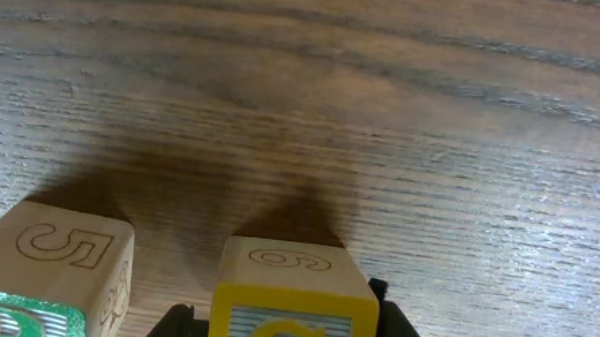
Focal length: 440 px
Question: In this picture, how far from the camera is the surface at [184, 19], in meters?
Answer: 0.086

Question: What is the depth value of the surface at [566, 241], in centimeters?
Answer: 11.1

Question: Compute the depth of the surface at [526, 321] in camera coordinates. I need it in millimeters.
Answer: 122

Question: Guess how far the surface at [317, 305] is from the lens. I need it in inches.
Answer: 3.1

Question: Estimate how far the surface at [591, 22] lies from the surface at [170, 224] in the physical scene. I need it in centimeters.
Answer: 9.9

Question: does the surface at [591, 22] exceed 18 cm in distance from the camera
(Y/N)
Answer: N

